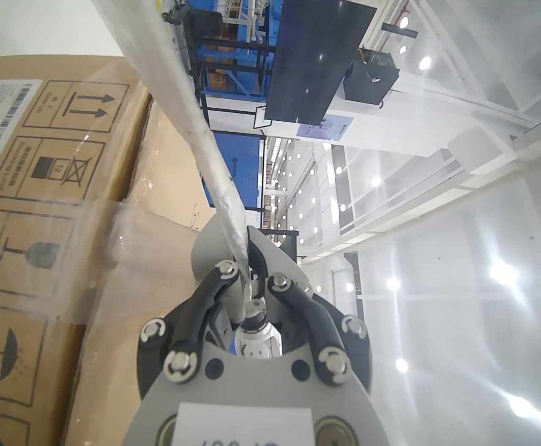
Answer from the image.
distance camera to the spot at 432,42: 9.6 ft
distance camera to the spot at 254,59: 7.7 ft
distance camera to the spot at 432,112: 10.4 ft
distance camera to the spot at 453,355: 10.8 ft
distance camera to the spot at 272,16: 7.1 ft
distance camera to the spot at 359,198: 16.1 ft
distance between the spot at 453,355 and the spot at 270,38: 18.5 ft
